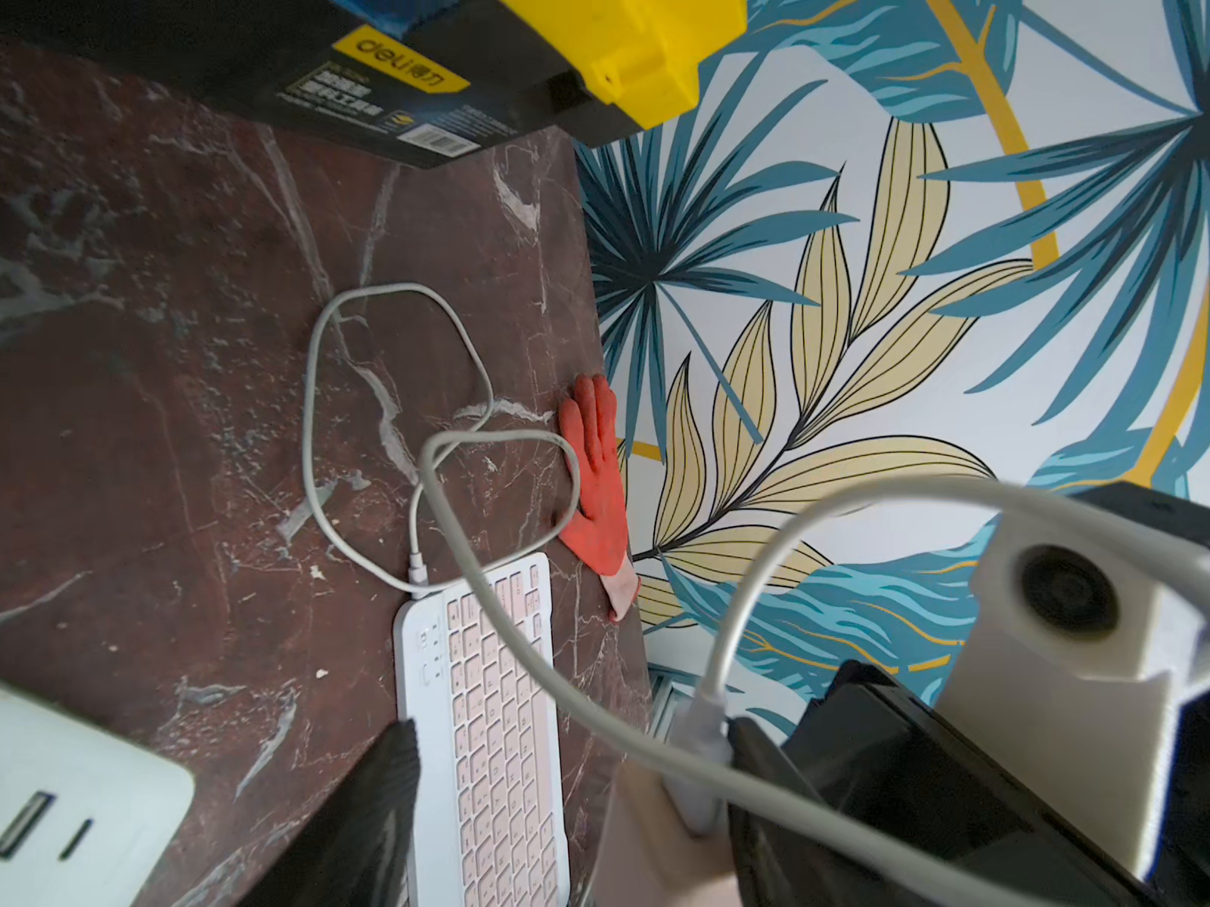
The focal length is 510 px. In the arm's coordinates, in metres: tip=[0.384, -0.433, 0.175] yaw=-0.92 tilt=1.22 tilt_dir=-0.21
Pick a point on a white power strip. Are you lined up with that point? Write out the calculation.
White power strip: pixel (1, 807)
Spot straight below the gripper: (566, 739)
Offset right in the image ≈ -0.034 m
Offset up in the image ≈ -0.021 m
Image right, in the arm's axes = (cos(yaw), sin(yaw)) = (cos(-0.92), sin(-0.92)) = (0.606, -0.796)
Image up, in the arm's axes = (-sin(yaw), cos(yaw)) = (0.796, 0.606)
Move = offset right · image right + offset up · image up = -0.034 · (0.606, -0.796) + (-0.021) · (0.796, 0.606) = (-0.037, 0.014) m
New position = tip + move = (0.384, -0.433) + (-0.037, 0.014) = (0.347, -0.419) m
Distance to move = √((-0.037)² + 0.014²) = 0.040 m
Lined up (within 0.02 m)? 0.040 ≥ 0.02, so no
